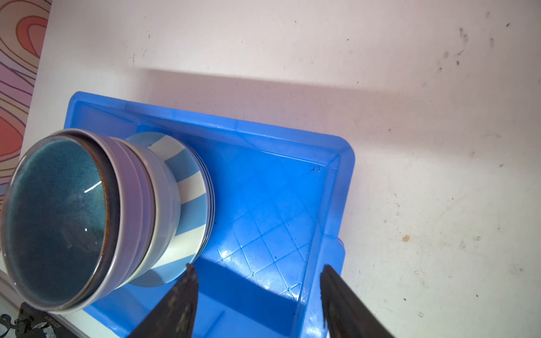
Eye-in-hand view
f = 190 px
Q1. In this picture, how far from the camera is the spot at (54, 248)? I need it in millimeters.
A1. 200mm

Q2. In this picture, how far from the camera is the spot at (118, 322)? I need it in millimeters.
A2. 211mm

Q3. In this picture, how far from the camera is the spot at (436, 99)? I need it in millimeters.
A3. 217mm

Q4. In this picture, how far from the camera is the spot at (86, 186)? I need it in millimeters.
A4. 225mm

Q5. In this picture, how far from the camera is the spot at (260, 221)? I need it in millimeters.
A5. 263mm

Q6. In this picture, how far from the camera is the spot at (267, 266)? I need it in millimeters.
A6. 256mm

